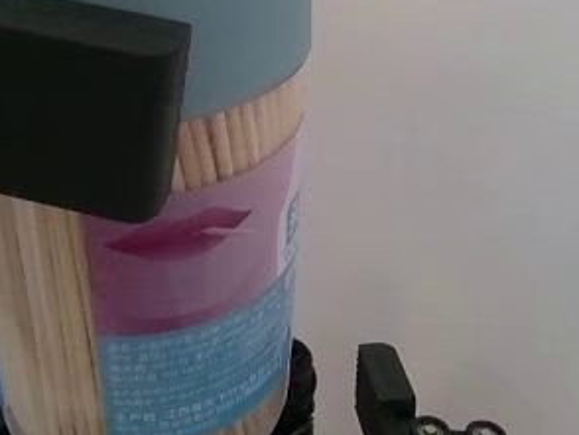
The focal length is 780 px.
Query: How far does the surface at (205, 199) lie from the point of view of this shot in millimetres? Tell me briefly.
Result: The camera is 96mm from the surface at (205, 199).
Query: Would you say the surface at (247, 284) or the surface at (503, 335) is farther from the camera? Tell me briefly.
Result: Looks like the surface at (503, 335).
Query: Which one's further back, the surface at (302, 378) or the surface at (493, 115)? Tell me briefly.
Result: The surface at (493, 115), I'd say.
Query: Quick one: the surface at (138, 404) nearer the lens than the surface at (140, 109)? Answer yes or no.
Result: No
